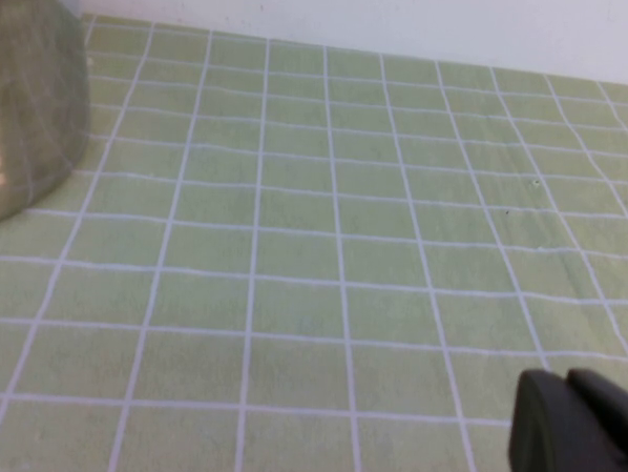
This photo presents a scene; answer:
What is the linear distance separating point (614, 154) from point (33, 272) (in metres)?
0.406

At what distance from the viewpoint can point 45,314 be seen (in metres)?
0.294

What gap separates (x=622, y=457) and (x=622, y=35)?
0.544 metres

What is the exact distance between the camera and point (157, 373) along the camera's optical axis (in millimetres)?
279

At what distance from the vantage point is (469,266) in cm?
36.3

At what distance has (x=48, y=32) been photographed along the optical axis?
0.306 meters

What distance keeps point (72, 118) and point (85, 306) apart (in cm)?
11.2

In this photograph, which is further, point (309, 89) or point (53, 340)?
point (309, 89)

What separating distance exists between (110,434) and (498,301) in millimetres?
207

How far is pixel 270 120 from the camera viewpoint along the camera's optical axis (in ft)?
1.469

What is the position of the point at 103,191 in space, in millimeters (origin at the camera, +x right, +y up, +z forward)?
(-120, 25, 365)

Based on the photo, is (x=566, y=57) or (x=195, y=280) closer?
(x=195, y=280)

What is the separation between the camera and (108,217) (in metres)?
0.349

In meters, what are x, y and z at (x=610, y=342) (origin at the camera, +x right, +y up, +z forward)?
(0.154, -0.055, 0.335)

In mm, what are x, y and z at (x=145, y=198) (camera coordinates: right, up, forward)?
(-97, 22, 366)

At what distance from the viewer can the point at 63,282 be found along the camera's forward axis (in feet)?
1.018

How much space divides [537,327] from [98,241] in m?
0.234

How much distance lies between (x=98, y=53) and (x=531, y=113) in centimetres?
33.7

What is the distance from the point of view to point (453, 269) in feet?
1.178

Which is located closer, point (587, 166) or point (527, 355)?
point (527, 355)

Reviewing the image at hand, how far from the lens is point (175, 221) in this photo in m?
0.355
